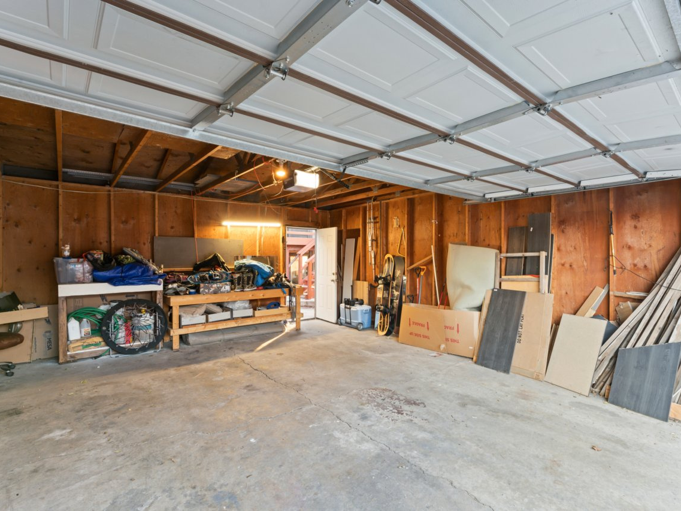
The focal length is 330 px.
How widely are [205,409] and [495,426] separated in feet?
8.24

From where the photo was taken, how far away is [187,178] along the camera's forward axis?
227 inches

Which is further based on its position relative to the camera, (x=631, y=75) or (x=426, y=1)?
(x=631, y=75)

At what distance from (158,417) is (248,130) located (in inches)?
98.0

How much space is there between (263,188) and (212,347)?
2.53 m

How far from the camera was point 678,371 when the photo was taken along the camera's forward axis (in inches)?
116

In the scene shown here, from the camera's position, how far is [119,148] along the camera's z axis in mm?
4189

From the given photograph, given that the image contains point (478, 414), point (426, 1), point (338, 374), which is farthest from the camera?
point (338, 374)

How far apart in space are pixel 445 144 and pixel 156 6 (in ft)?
6.44

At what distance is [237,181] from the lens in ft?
16.8

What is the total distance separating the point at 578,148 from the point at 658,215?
1854 millimetres

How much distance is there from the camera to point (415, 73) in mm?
1562

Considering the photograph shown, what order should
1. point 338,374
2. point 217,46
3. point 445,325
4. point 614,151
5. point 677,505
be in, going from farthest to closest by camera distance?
point 445,325 → point 338,374 → point 614,151 → point 677,505 → point 217,46

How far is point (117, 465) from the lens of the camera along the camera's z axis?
2.28 m

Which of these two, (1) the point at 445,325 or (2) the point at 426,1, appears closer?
(2) the point at 426,1

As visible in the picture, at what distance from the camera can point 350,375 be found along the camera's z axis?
3.86 meters

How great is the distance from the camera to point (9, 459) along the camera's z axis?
2354mm

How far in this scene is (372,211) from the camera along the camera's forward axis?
6594 mm

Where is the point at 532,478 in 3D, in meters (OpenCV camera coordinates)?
(1.23, 1.42, 2.08)

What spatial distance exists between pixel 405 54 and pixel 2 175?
5.92 m

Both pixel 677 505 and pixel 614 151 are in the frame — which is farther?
pixel 614 151

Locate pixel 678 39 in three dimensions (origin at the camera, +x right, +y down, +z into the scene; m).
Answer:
(1.32, -0.84, 1.25)

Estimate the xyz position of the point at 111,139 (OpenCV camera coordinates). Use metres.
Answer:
(-2.20, -1.12, 3.31)
